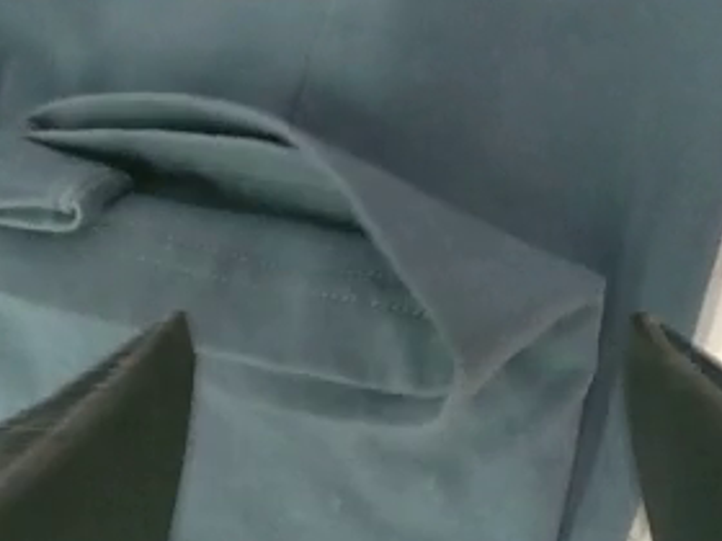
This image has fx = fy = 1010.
Along the viewing direction, how far away is pixel (117, 19) (centimetres)? Digits only. 24.5
Along the viewing direction, how far away is pixel (400, 403) (centimetres)? Digits only. 20.1
Along the viewing direction, how far away is pixel (560, 315) (centimetres)? Digits only. 18.4
Along the viewing direction, how far away is pixel (99, 112) (centimetres)? Digits only. 22.7
Along the viewing direction, how far away is pixel (29, 462) (centimetres)? Digits only. 9.6
Along the viewing direction, how far away is pixel (599, 449) (centimetres)? Digits only. 20.3
distance pixel (99, 112) and pixel (117, 19)
I need it in centimetres. Digits only. 3.1
Distance between pixel (29, 462) and pixel (599, 449) please
I need it in centimetres. Digits only. 13.4
